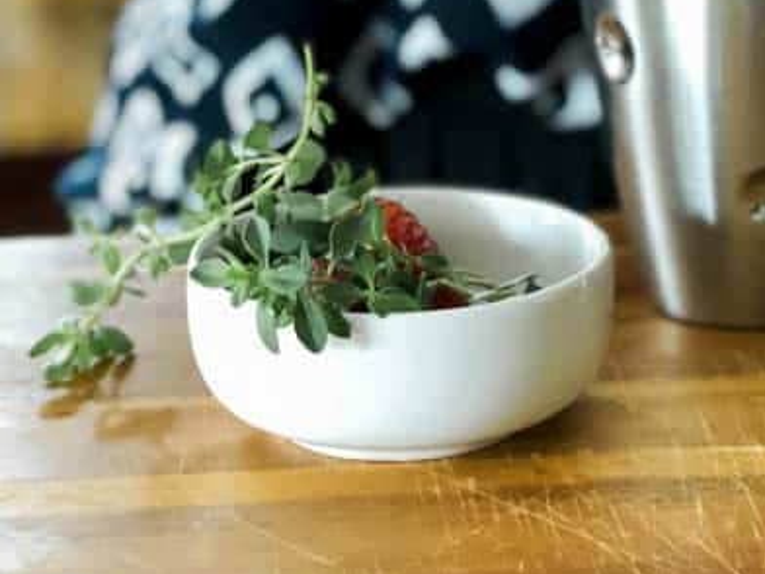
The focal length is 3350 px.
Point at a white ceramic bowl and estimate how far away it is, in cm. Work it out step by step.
Pixel: (434, 346)
Edge pixels: (227, 405), (613, 284)
Size in pixels = sqrt((613 - 227)**2 + (405 - 284)**2) = 405 px
True size ~ 9.5 cm
Depth = focal length * true size / size in pixels = 3350 * 9.5 / 405 = 78.6 cm
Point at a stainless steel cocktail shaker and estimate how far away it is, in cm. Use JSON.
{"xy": [754, 22], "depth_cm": 86.1}
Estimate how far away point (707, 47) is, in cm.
86.5
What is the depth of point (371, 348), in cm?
77.4
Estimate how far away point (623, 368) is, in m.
0.85
